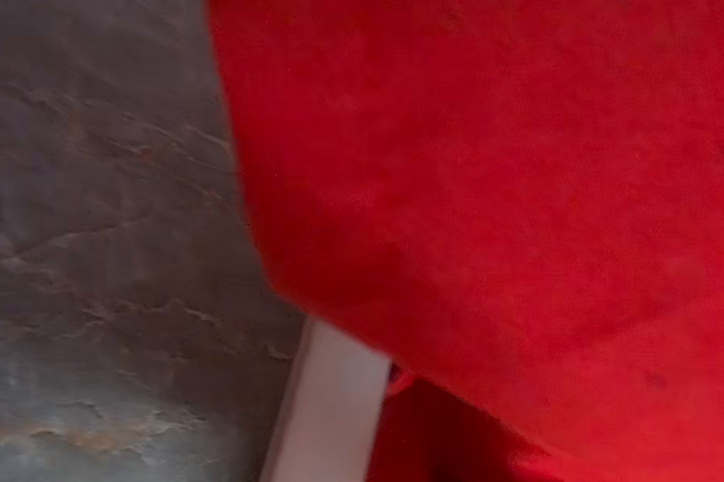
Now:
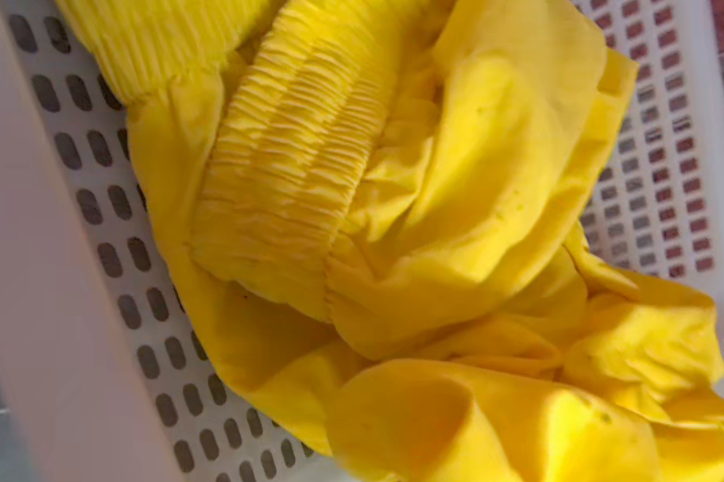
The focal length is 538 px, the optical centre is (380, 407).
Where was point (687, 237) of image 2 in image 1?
out of view
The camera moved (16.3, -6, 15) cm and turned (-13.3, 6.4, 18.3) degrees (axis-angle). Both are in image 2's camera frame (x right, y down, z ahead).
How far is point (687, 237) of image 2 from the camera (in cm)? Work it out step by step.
Same point in image 1: out of view, so can't triangulate
Estimated depth: about 27.5 cm
